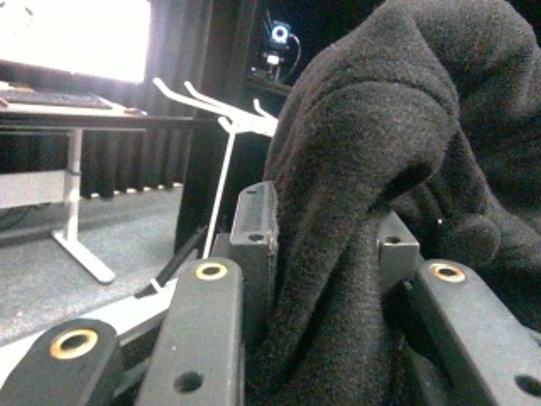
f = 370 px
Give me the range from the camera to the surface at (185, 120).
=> 136.6 cm
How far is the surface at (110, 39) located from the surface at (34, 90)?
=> 35.7 cm
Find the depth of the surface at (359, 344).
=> 7.1 cm
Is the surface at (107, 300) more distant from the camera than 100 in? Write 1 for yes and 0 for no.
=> 0
